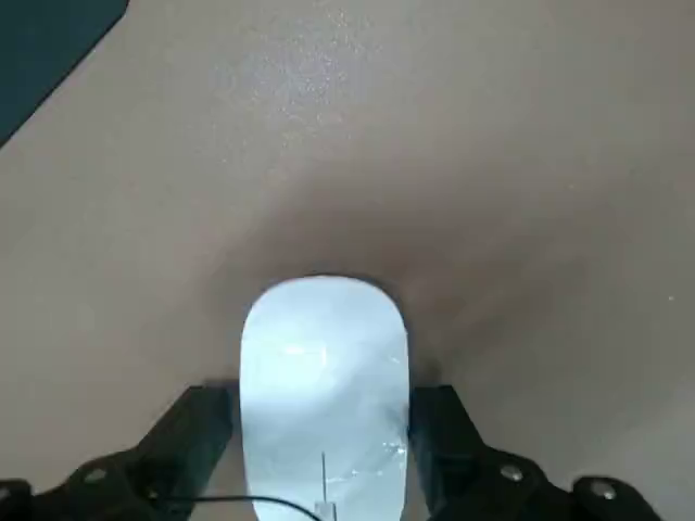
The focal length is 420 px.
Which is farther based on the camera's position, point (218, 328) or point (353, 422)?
point (218, 328)

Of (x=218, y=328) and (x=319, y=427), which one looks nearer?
(x=319, y=427)

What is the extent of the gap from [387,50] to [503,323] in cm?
10.2

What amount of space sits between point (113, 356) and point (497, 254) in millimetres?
149

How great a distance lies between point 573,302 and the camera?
14.9 cm

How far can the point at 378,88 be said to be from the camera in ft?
0.448

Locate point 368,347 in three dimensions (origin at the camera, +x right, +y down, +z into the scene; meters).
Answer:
(0.006, 0.026, 0.132)

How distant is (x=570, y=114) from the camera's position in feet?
0.446

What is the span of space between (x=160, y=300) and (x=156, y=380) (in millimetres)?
33

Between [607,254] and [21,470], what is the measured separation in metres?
0.245

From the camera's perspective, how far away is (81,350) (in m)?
0.161

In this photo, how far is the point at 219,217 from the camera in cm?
14.8

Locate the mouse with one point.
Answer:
(323, 380)

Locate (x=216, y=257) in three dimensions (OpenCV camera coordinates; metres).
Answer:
(-0.048, -0.003, 0.151)

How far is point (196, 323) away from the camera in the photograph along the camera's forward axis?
0.515ft

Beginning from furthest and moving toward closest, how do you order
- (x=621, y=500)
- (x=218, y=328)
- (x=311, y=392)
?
(x=218, y=328) > (x=311, y=392) > (x=621, y=500)

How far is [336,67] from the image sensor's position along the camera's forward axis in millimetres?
136

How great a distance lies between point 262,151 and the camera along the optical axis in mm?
143
